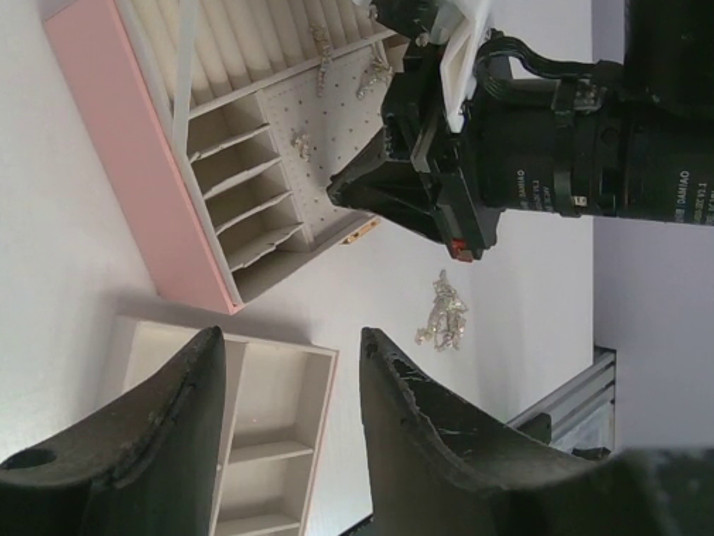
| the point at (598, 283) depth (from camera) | 0.911 meters. |
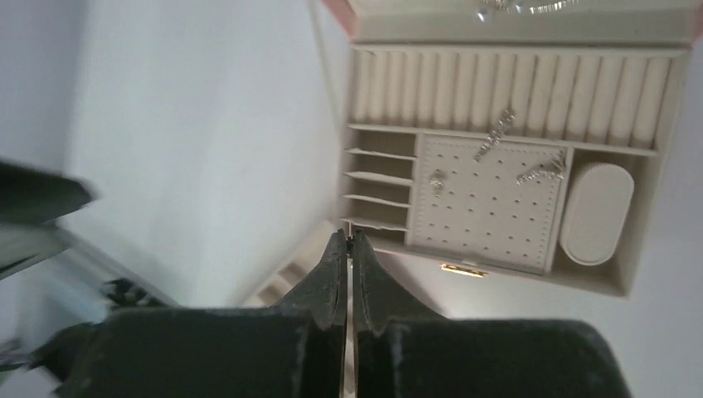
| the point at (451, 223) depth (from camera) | 0.288 meters. |
